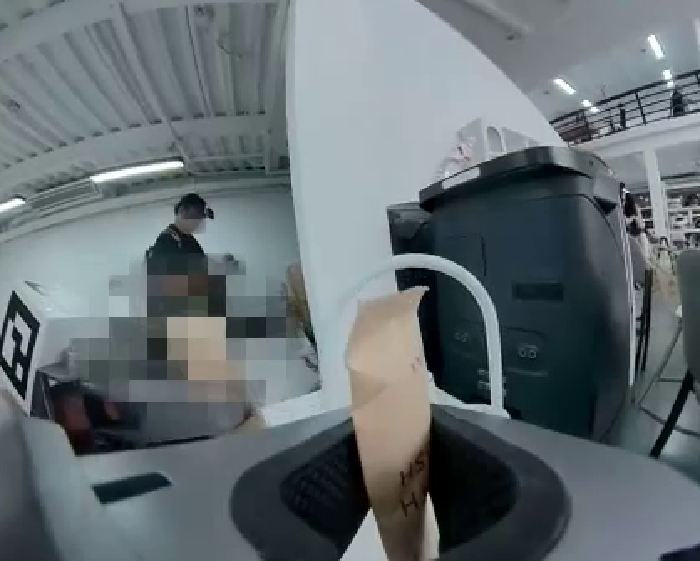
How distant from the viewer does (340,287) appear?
691 mm

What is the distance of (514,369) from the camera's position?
1.803 ft

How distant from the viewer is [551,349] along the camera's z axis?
1.502 feet

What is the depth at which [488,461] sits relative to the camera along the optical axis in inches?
2.26

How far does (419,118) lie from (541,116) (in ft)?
7.379

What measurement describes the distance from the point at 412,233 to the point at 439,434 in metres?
1.034

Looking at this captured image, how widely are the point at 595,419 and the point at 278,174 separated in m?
4.276

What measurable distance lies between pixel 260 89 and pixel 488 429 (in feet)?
9.618

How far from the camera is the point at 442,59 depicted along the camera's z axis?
5.990ft

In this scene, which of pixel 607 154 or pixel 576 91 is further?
pixel 576 91

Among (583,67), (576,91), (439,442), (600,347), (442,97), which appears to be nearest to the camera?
(439,442)

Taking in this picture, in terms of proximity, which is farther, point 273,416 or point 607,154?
point 607,154

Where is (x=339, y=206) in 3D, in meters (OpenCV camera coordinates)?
(-0.033, -0.199, 0.680)

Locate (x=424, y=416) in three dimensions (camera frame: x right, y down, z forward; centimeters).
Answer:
(2.6, 5.0, 8.3)

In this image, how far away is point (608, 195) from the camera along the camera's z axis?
1.216 feet

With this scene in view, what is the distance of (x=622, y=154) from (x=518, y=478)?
6.039m

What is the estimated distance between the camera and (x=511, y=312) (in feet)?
1.789

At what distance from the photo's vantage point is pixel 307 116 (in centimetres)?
63.9

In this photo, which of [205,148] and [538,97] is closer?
[205,148]

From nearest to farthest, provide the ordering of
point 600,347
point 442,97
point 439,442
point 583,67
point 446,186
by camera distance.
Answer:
point 439,442
point 600,347
point 446,186
point 442,97
point 583,67

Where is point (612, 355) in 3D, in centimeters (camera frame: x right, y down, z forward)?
(62.8, 19.4, 40.1)

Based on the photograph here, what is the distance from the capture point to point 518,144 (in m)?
1.853

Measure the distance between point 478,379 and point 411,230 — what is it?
0.661 m
